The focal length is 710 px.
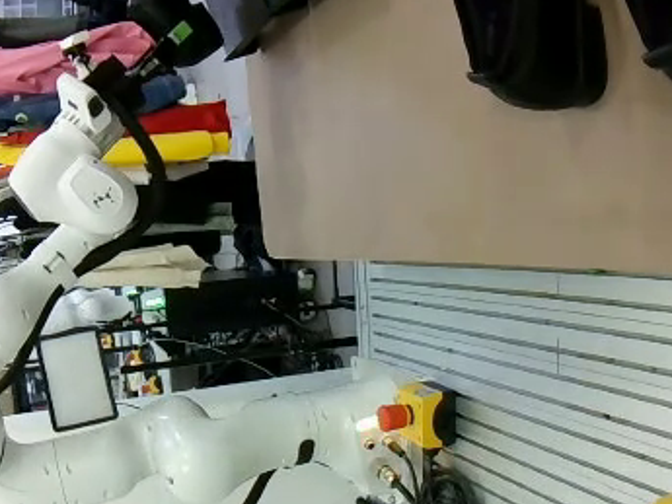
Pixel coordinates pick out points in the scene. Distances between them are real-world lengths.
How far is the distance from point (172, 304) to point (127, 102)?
2463 mm

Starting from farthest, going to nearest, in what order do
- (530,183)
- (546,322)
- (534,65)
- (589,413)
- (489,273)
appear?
(489,273)
(546,322)
(589,413)
(530,183)
(534,65)

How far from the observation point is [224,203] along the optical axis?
7.715ft

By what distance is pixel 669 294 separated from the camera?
0.61m

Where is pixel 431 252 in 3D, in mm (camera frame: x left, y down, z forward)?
(-101, -1, 748)

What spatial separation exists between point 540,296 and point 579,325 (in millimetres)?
69

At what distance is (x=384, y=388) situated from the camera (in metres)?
1.09

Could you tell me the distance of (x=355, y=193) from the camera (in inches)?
35.21

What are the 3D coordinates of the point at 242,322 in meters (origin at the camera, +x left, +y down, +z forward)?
(0.471, 0.352, 3.538)

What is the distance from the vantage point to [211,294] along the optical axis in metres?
3.43

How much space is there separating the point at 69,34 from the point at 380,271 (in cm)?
161.8

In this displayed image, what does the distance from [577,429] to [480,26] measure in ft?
1.51

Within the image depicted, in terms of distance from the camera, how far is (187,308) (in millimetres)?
3370

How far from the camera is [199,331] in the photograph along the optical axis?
11.227 feet

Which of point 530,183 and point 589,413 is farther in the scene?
point 589,413

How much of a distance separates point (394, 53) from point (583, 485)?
523mm

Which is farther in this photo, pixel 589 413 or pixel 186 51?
pixel 186 51

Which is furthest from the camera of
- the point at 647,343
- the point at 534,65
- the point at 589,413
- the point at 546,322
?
the point at 546,322

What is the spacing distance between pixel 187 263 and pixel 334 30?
4.944ft

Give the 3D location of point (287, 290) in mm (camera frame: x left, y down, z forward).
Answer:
(246, 196, 3586)

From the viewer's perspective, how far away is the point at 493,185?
635mm

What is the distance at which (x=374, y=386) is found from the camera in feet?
3.59

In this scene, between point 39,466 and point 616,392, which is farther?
point 39,466
